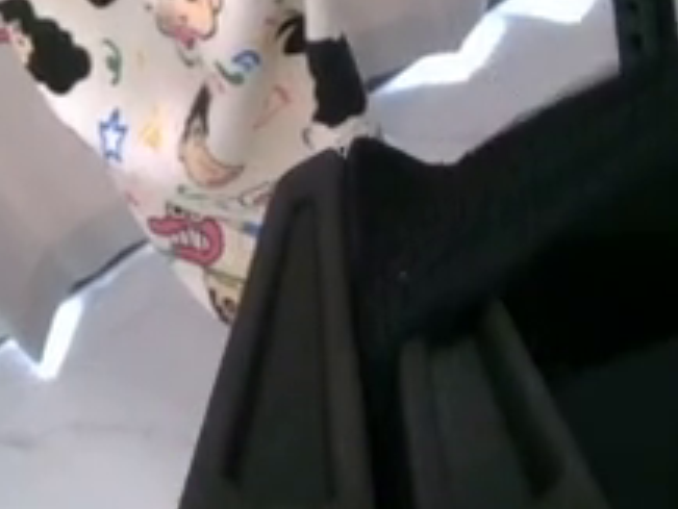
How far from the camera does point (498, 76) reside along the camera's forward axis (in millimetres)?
1532

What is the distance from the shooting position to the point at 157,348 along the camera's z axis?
1.368 metres

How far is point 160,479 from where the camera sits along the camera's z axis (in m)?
1.239

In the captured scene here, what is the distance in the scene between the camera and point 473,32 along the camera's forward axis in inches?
62.98

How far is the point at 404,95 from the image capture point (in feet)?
5.083

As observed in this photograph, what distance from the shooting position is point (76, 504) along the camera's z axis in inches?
48.96

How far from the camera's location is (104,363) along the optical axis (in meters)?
1.373

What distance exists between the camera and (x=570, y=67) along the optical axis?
151.9 cm

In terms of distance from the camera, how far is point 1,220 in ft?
4.369
